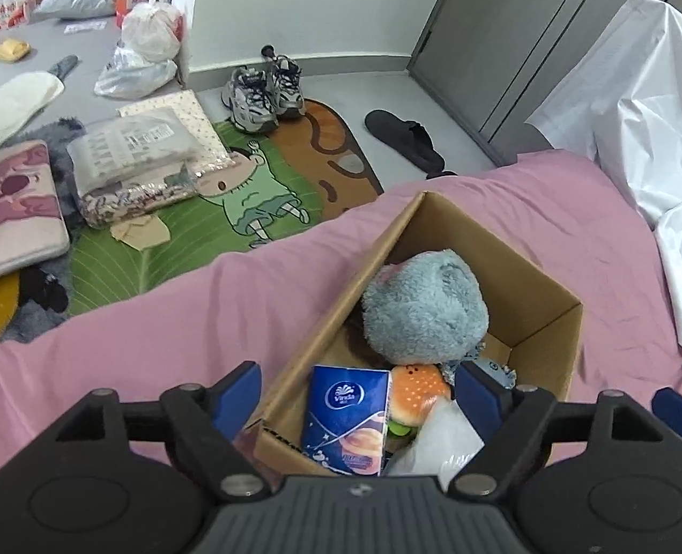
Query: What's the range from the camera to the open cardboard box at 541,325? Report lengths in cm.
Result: Around 29.5 cm.
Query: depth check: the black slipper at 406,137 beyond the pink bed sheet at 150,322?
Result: Yep.
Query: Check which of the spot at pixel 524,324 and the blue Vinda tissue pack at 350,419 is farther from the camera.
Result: The spot at pixel 524,324.
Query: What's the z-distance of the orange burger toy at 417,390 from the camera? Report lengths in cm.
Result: Around 26.5 cm.
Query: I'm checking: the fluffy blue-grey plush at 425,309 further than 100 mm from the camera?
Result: Yep.
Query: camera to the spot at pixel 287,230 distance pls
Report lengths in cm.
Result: Around 90.8 cm.
